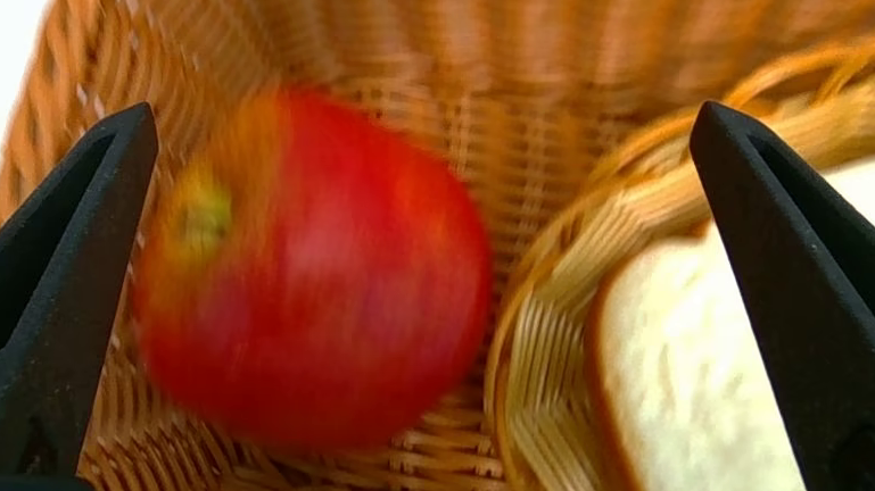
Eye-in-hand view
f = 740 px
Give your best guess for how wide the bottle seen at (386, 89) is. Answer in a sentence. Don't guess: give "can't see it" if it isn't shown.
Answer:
can't see it
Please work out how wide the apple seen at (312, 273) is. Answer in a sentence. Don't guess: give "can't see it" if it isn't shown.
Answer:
For the apple seen at (312, 273), the width is 0.073 meters.
